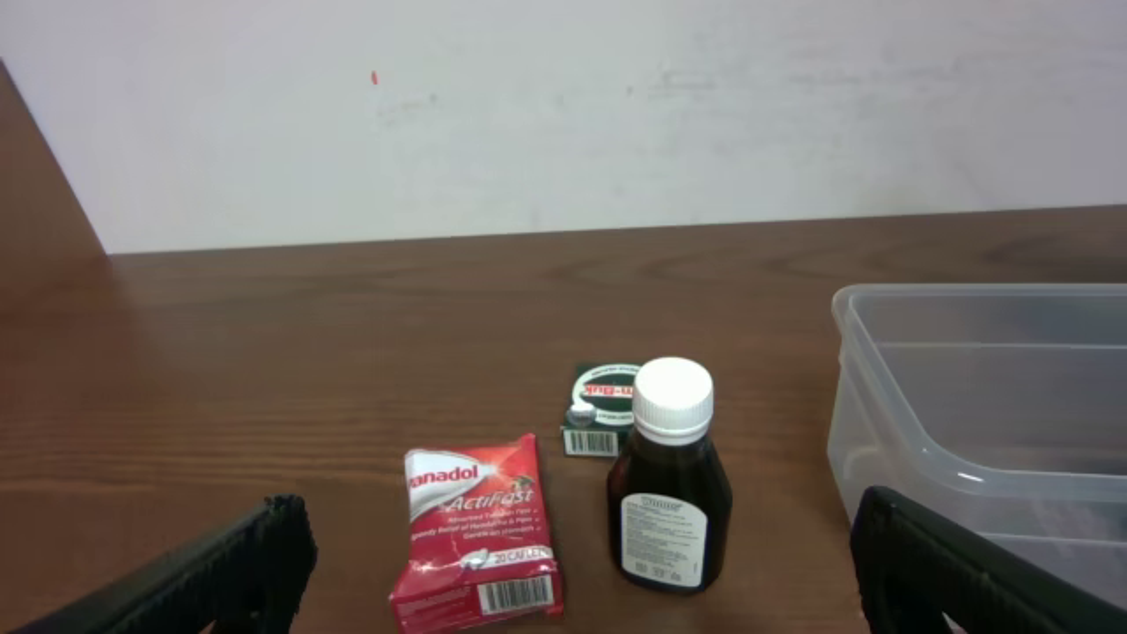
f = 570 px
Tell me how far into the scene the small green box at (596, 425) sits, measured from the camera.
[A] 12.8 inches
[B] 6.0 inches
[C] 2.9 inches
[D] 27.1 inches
[A]

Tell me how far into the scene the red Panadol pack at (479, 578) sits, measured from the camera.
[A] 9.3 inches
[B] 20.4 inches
[A]

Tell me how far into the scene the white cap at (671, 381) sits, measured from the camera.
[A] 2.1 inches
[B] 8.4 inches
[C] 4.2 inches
[B]

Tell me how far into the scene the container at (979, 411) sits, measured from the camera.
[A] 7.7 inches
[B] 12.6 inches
[B]

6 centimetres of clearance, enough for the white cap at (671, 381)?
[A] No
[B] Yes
[B]

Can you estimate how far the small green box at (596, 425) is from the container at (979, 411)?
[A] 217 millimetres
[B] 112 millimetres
[A]

